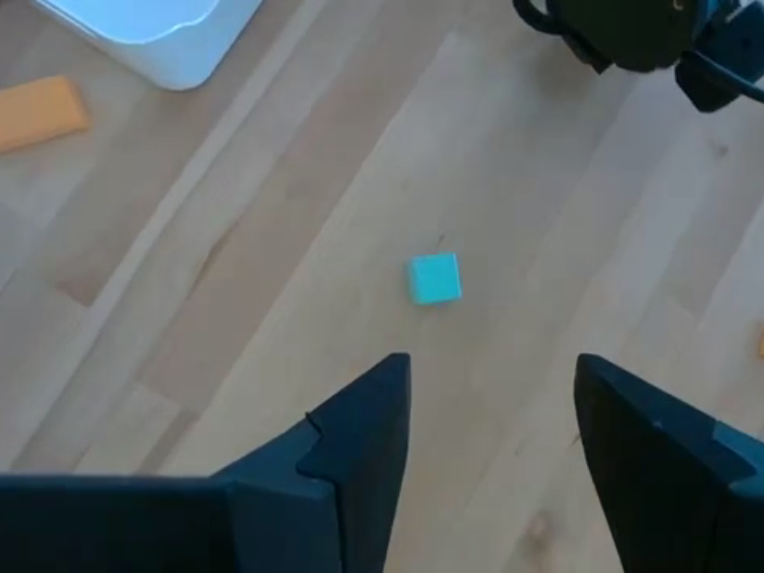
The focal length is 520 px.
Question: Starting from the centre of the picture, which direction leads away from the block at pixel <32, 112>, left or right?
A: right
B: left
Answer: A

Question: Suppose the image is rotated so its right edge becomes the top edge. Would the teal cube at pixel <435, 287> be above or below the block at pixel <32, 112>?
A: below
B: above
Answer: B

